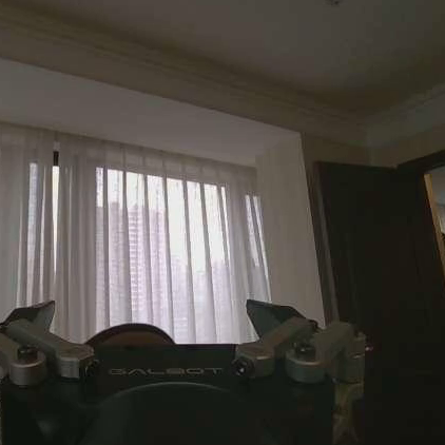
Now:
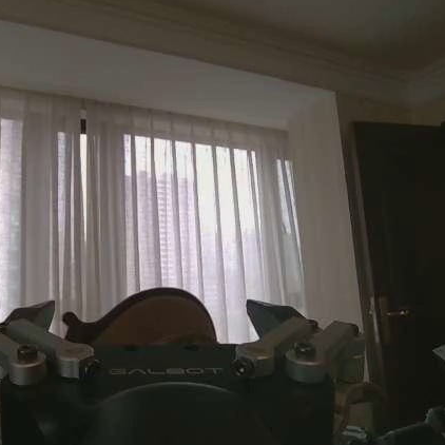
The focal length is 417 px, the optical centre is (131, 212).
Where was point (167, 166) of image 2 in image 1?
[138, 199]
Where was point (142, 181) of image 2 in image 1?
[114, 214]
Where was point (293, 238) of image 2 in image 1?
[262, 272]
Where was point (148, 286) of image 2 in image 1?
[117, 321]
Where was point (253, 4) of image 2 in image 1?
[223, 48]
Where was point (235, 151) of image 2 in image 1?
[205, 186]
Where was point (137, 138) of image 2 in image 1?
[109, 171]
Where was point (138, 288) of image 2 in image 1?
[108, 323]
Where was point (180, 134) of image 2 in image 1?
[152, 168]
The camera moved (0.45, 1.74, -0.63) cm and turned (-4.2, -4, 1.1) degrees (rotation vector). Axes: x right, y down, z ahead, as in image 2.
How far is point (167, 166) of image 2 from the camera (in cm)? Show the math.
Match in image 1: (138, 199)
Lens distortion: small
With the camera's turn undone = (138, 199) rotated by (4.2, 4, -1.1) degrees = (167, 168)
Parallax in y = 168 − 166 = 2 px, too small to triangulate
Depth ≈ 303.8 cm
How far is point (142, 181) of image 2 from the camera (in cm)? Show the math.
Match in image 1: (114, 214)
Lens distortion: small
With the camera's turn undone = (114, 214) rotated by (4.2, 4, -1.1) degrees = (143, 183)
Parallax in y = 183 − 181 = 2 px, too small to triangulate
Depth ≈ 293.6 cm
